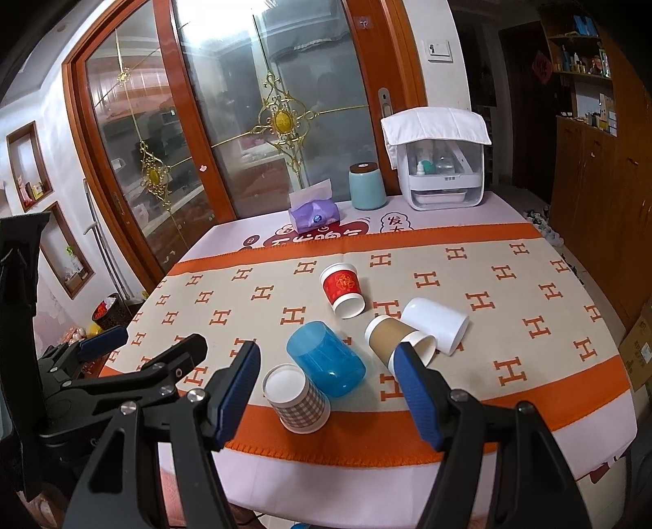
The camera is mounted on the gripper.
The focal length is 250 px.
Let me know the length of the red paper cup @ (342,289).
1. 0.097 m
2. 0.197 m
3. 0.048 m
1. 0.097 m
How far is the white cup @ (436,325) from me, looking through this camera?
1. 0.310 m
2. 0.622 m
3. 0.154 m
1. 0.310 m
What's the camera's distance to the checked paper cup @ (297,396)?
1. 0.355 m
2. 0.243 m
2. 0.243 m
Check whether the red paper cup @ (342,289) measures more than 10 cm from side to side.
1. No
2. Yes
1. No
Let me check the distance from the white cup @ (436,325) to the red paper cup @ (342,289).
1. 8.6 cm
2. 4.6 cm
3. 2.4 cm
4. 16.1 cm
4. 16.1 cm
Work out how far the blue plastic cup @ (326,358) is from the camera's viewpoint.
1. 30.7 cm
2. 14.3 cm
1. 30.7 cm
